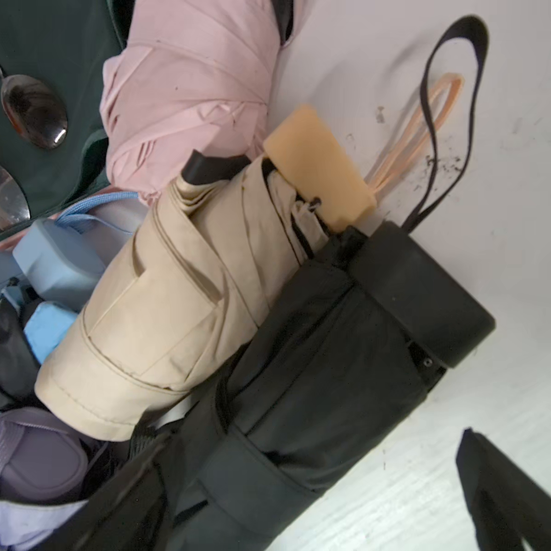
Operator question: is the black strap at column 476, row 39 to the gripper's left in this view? No
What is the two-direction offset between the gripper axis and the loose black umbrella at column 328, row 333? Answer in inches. 0.1 inches right, then 0.7 inches up
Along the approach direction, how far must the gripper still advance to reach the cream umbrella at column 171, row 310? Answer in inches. 1.6 inches
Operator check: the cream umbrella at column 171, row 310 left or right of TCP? Left
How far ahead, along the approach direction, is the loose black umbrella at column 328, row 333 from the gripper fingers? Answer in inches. 1.2 inches
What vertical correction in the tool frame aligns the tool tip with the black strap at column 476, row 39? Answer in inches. 4.5 inches up
